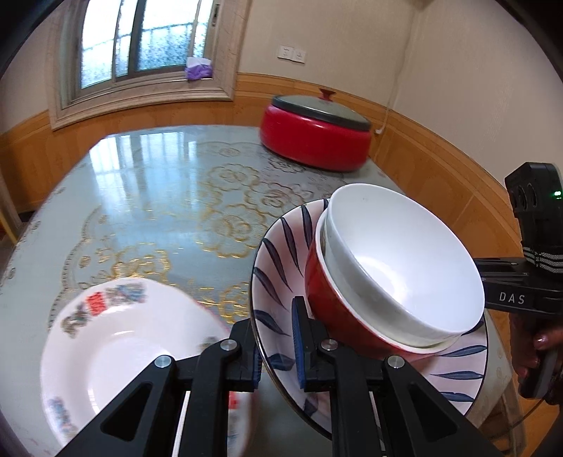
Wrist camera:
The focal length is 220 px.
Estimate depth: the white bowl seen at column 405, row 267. 14.5 cm.
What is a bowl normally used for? A bowl is normally used for holding or serving food such as soup, rice or cereal.
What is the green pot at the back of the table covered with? The pot is red; it has a dark lid.
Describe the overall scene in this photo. A shiny table with a gold pattern stands in a room with wood-panelled lower walls and a window. On it are a floral-rimmed plate, a leaf-patterned dish with bowls tilted against it, and a lidded pot further back. Black gripper fingers reach in from the bottom, and another black device is at the right.
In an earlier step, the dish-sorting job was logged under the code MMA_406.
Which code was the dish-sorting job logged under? The dish-sorting job was logged under the code MMA_406.
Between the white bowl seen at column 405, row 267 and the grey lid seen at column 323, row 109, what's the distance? 44.1 cm.
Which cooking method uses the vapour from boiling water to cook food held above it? Steaming
